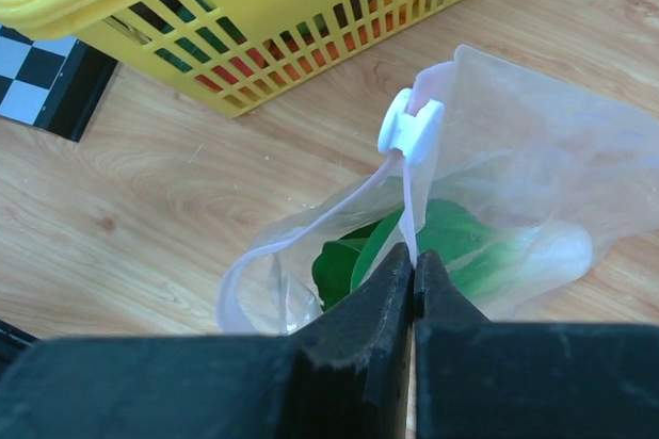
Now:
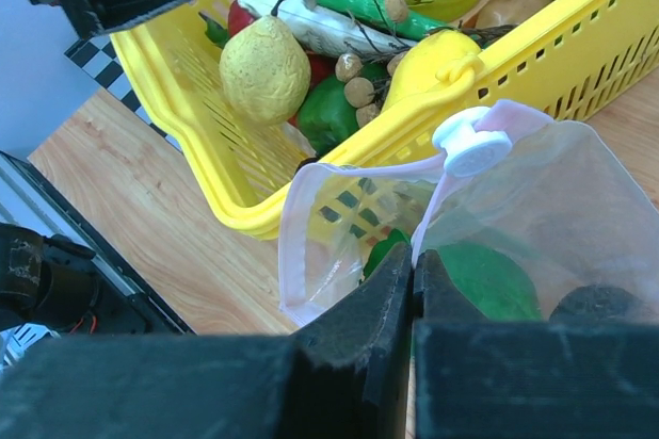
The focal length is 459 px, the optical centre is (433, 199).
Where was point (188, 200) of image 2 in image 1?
[31, 209]
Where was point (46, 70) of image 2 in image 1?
out of view
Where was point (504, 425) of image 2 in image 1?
on the gripper
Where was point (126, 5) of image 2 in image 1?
moved
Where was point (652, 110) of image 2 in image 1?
[545, 44]
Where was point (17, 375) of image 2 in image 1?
on the gripper
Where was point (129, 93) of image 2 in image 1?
out of view
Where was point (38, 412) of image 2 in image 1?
on the gripper
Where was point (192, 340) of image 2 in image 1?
on the gripper
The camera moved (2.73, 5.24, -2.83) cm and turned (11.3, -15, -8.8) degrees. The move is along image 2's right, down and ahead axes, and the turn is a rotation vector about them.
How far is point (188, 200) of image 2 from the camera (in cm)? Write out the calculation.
In image 1: (31, 209)
Lens distortion: too large to triangulate
Estimated depth ≈ 54.7 cm
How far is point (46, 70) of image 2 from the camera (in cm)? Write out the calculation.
In image 1: out of view, so can't triangulate
Estimated depth ≈ 63.7 cm
